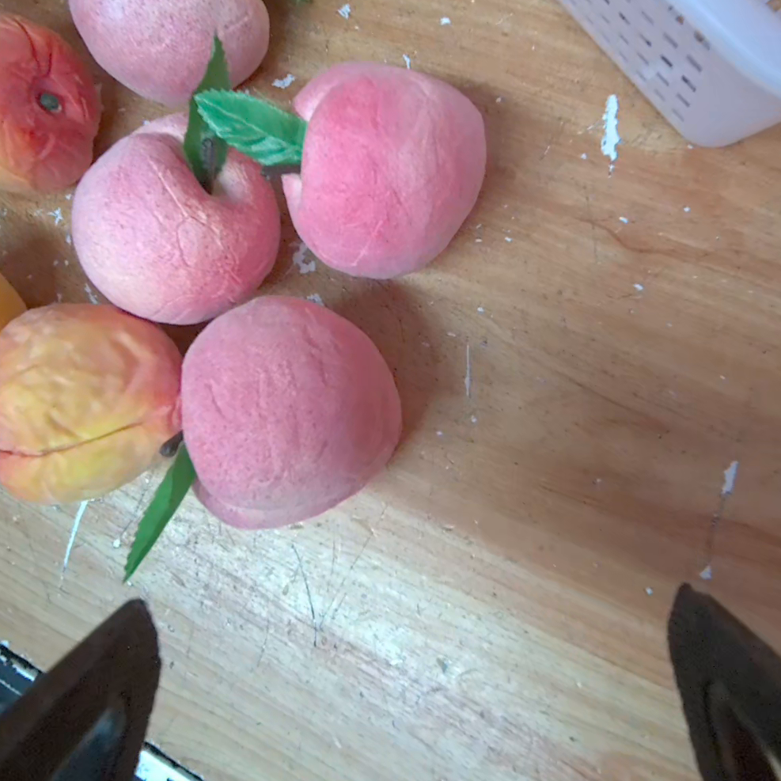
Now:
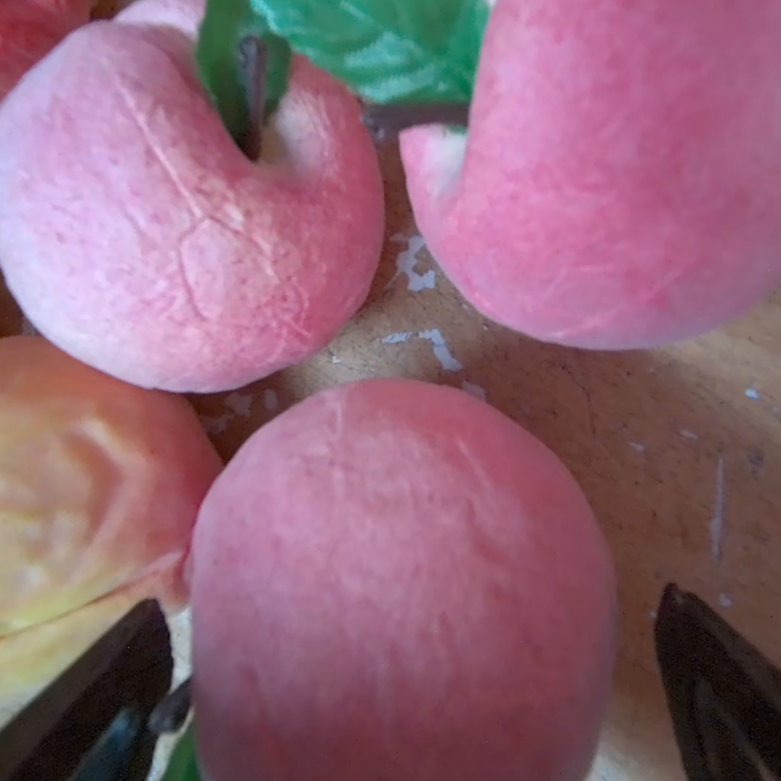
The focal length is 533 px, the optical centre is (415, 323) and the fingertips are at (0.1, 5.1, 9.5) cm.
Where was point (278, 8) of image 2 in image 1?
[221, 127]
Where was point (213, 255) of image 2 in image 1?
[192, 234]
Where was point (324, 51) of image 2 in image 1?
[241, 144]
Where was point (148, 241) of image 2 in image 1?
[163, 227]
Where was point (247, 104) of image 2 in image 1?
[206, 168]
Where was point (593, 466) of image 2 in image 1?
[404, 358]
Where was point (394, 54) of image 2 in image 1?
[273, 144]
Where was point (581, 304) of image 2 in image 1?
[354, 243]
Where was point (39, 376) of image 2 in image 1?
[92, 313]
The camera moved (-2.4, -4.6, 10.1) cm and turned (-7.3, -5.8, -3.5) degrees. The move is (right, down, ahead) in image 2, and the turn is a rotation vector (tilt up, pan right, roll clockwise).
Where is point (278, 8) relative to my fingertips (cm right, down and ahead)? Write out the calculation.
Same point in image 1: (221, 127)
Lens distortion: small, but non-square pixels can throw off triangulation
Estimated depth ≈ 7.9 cm
Right of the camera ≈ -2.0 cm
Down from the camera ≈ -4.4 cm
From the fingertips = (right, down, depth) - fingertips = (-2.0, -4.4, 7.9) - (0.1, 5.1, 9.5) = (-2.1, -9.5, -1.6) cm
Between the fingers? no
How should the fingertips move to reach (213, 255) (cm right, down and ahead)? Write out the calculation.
Same point in image 1: (192, 234)
Lens distortion: small, but non-square pixels can throw off triangulation
Estimated depth ≈ 8.4 cm
Right of the camera = (x - centre x) · depth / focal length = (213 - 415) · 8.4 / 533 = -3.2 cm
Down from the camera = (y - centre y) · depth / focal length = (255 - 323) · 8.4 / 533 = -1.1 cm
From the fingertips = (right, down, depth) - fingertips = (-3.2, -1.1, 8.4) - (0.1, 5.1, 9.5) = (-3.3, -6.2, -1.1) cm
Between the fingers? no
